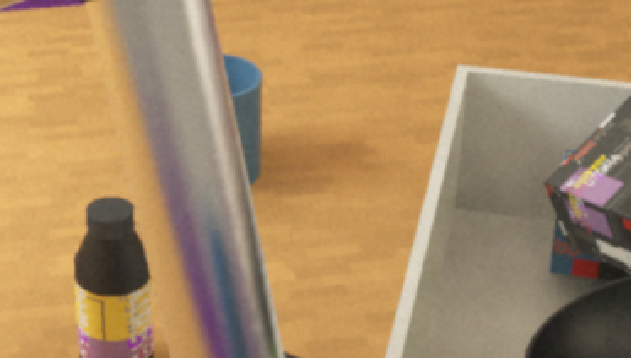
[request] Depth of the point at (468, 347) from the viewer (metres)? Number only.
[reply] 1.020
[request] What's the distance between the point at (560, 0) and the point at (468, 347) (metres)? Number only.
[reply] 0.580
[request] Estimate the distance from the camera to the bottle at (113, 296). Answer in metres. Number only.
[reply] 0.937
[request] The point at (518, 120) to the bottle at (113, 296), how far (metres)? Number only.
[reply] 0.347
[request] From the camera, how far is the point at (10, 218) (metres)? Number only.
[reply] 1.142
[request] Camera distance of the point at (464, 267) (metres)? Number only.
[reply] 1.101
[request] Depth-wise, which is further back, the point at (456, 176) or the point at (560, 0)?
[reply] point at (560, 0)
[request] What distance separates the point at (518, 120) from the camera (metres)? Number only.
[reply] 1.121
